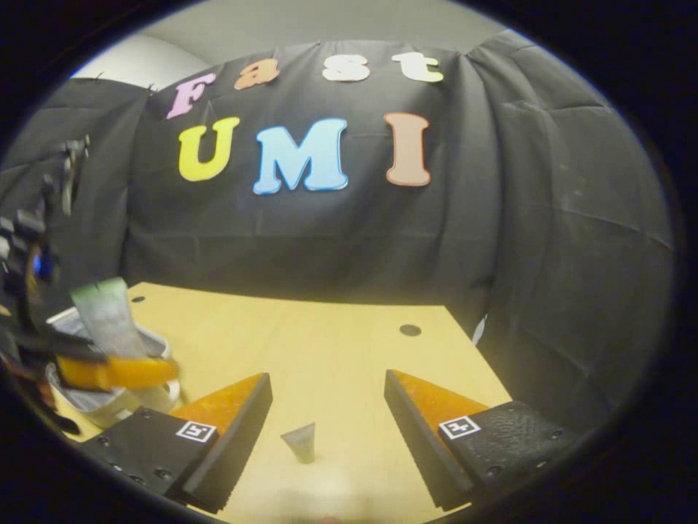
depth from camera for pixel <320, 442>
21 cm.
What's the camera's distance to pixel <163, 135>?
Pixel <163, 135> sits about 70 cm away.
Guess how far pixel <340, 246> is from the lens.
77 cm from the camera.
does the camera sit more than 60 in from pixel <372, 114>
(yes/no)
no
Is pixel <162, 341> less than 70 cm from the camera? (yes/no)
yes
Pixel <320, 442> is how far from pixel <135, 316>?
About 66 cm.
